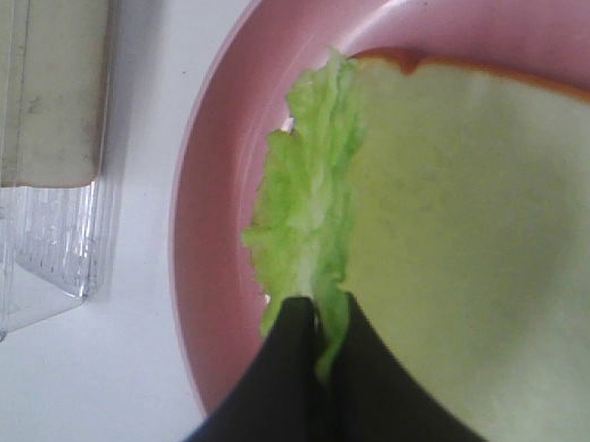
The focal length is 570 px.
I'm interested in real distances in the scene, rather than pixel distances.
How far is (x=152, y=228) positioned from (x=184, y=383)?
0.230 feet

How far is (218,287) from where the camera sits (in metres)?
0.20

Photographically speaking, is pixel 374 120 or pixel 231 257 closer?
pixel 374 120

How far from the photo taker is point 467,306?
0.15m

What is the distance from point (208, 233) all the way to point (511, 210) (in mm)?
105

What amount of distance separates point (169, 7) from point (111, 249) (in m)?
0.12

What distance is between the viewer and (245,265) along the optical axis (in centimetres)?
20.4

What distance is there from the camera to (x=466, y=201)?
147 mm

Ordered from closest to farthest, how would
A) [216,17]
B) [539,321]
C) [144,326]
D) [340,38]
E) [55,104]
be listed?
[539,321] → [340,38] → [216,17] → [55,104] → [144,326]

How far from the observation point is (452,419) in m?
0.07

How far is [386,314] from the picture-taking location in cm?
16.8

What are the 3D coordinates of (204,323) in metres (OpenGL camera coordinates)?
(-0.031, -0.035, -0.197)

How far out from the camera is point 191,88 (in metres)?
0.24

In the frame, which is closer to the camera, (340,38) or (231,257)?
(340,38)

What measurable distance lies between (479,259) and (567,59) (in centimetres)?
5.7

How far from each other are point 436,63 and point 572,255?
2.32 inches

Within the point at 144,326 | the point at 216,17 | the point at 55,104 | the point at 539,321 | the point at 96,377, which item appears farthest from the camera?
the point at 96,377

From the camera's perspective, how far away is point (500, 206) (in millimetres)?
142

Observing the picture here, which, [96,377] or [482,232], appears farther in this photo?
[96,377]

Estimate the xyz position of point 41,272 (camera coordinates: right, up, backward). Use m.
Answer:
(-0.137, -0.027, -0.317)

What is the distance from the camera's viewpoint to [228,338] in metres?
0.20

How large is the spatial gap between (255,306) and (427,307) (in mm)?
68

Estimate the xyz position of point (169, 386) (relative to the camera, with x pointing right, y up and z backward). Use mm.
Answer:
(-57, -75, -266)
